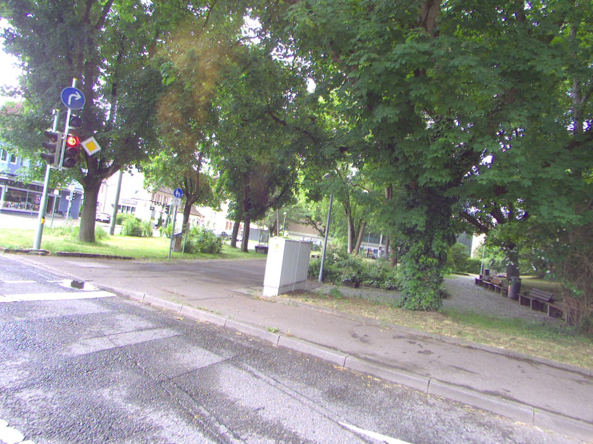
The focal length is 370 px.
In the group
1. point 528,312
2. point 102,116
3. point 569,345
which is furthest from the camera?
point 102,116

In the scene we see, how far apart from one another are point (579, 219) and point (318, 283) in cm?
934

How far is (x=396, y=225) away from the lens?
26.4 ft

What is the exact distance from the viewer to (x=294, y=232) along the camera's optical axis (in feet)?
240

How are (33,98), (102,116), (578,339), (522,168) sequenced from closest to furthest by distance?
(522,168), (578,339), (102,116), (33,98)

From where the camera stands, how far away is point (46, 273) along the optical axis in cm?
807

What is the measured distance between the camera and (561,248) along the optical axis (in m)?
6.74

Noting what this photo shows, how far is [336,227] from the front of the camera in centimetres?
4609

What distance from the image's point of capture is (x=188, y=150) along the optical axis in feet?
41.0

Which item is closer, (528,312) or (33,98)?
(528,312)

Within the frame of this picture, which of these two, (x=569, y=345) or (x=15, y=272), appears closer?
(x=569, y=345)

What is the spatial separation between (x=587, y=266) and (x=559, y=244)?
1169mm

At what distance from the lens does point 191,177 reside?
30.7 m

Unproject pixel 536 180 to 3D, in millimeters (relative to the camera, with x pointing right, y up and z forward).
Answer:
(4437, 735, 6730)

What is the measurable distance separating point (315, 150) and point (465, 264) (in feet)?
162

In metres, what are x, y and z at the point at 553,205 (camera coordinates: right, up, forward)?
(4.29, 0.26, 6.04)

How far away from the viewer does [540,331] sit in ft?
26.4

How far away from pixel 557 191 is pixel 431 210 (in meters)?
2.45

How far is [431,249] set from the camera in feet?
27.5

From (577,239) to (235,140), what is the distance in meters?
10.4

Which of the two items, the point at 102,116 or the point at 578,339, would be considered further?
the point at 102,116

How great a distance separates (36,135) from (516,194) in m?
16.0

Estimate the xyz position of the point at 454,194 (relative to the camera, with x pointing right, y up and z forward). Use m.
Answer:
(3.07, 0.52, 7.07)
